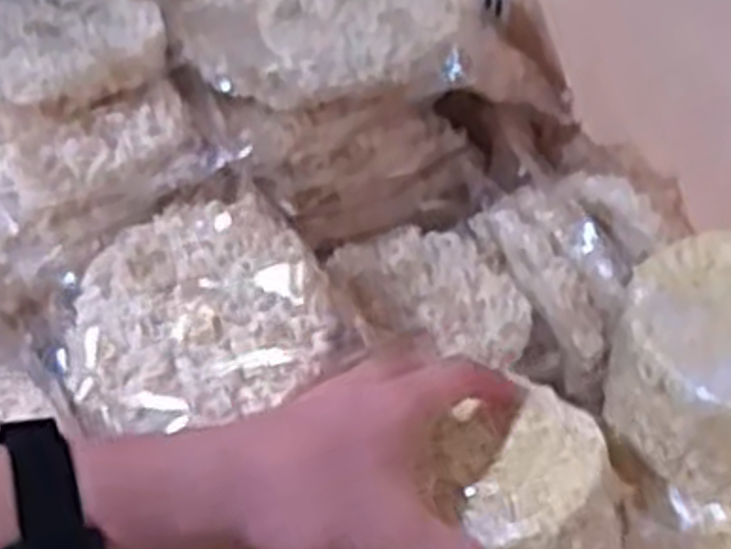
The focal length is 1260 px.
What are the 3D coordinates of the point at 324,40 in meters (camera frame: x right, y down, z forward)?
(-0.020, -0.119, 0.636)

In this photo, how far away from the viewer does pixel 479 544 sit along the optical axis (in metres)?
0.524

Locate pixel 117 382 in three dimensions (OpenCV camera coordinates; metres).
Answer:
(-0.109, 0.047, 0.564)

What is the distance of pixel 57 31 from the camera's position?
0.618 metres

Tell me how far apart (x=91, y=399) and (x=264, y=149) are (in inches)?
6.86

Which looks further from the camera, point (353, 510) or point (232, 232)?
point (232, 232)

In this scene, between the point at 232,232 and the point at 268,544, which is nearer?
the point at 268,544

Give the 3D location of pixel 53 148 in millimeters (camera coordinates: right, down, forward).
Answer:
(-147, -60, 599)

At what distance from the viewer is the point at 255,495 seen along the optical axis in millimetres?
466

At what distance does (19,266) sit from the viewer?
60.2 centimetres

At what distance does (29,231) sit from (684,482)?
0.335 meters

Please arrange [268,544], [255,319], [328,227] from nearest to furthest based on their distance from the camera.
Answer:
[268,544] → [255,319] → [328,227]

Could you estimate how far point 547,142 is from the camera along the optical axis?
0.739 metres

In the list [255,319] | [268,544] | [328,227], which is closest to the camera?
[268,544]

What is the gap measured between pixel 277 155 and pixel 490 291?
14.0cm

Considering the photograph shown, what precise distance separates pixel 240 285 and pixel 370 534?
154 mm

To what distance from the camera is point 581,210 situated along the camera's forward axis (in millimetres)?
688

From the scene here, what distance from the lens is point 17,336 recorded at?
60.3 centimetres

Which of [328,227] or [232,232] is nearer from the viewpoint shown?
[232,232]

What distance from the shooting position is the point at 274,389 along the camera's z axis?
562mm

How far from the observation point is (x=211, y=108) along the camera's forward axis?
0.649 metres

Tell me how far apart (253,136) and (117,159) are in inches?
3.37

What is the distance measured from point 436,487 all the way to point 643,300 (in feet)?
0.431
